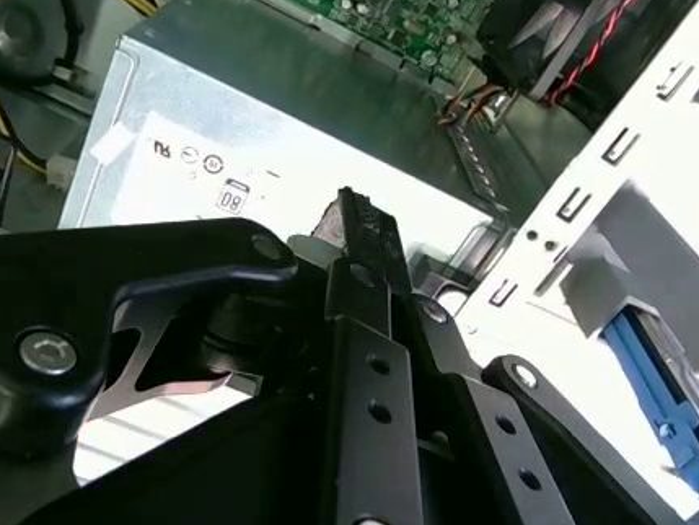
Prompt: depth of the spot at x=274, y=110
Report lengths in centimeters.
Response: That's 20.3 centimeters.

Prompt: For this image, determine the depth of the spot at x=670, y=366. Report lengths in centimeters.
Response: It's roughly 34.1 centimeters from the lens.

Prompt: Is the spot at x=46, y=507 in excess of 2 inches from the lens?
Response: yep

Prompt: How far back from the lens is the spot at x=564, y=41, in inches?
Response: It's roughly 7.6 inches from the lens.

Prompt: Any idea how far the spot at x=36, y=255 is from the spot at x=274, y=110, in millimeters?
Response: Roughly 126 millimeters.

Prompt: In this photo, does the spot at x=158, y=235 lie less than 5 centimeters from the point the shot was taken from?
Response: nope

